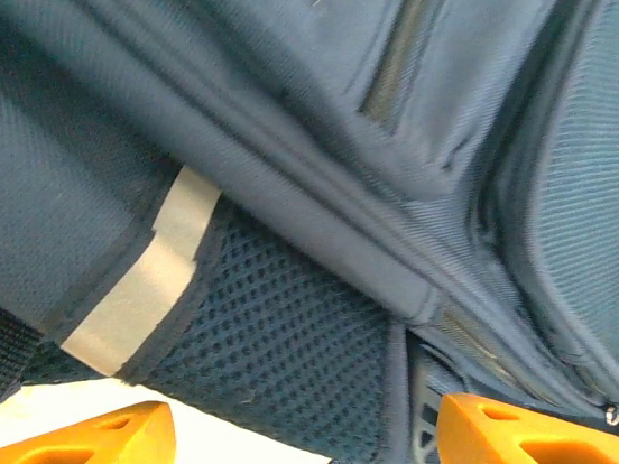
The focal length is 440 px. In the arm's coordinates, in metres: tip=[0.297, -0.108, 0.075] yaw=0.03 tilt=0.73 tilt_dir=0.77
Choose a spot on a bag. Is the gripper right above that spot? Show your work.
Bag: at (308, 214)
Going straight down, the gripper lands at: (296, 413)
Gap right in the image ~ 0.003 m
Gap up in the image ~ 0.044 m
Image right, in the arm's axes = (cos(yaw), sin(yaw)) = (cos(0.03), sin(0.03)) = (1.000, 0.030)
Image up, in the arm's axes = (-sin(yaw), cos(yaw)) = (-0.030, 1.000)
Move = gap right * image right + gap up * image up = 0.003 * (1.000, 0.030) + 0.044 * (-0.030, 1.000) = (0.002, 0.044) m
Target = tip + move = (0.297, -0.108) + (0.002, 0.044) = (0.299, -0.064) m
Distance to move = sqrt(0.002**2 + 0.044**2) = 0.044 m
Lined up (within 0.02 m)? 0.044 >= 0.02, so no
